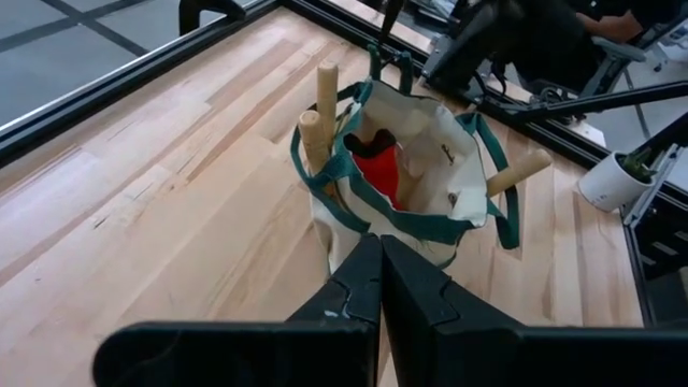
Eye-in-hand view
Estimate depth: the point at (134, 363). roughly 1.4in
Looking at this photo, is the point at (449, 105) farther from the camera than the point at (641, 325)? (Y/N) Y
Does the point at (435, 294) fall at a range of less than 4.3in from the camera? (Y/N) Y
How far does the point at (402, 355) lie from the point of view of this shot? roughly 3.0in
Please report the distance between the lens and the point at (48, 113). roughly 14.9in
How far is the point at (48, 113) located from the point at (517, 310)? roughly 23.0in
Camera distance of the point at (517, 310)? roughly 16.5in
